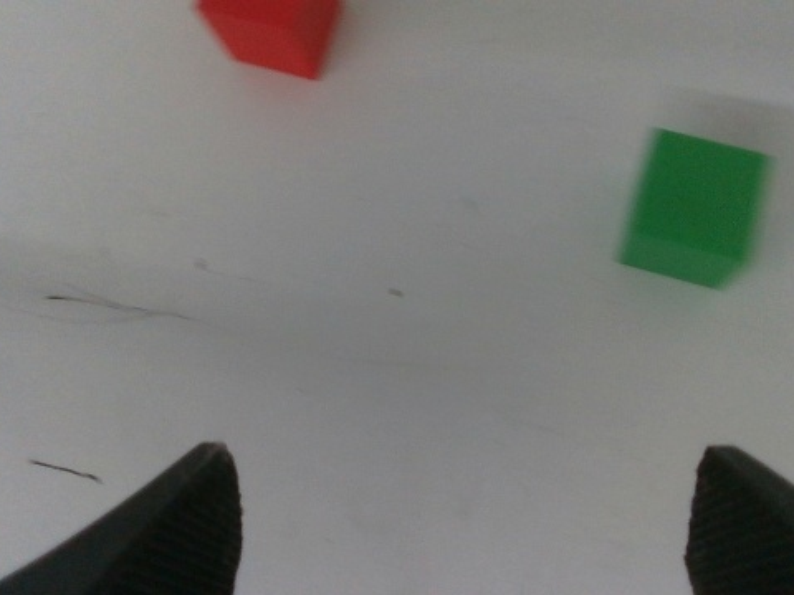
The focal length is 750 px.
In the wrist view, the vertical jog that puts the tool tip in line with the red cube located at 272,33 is 6.4 centimeters up.
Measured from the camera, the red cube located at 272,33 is 36.7 centimeters away.
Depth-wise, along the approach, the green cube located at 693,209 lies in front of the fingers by 20.4 centimeters.
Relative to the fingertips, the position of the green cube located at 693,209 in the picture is higher.
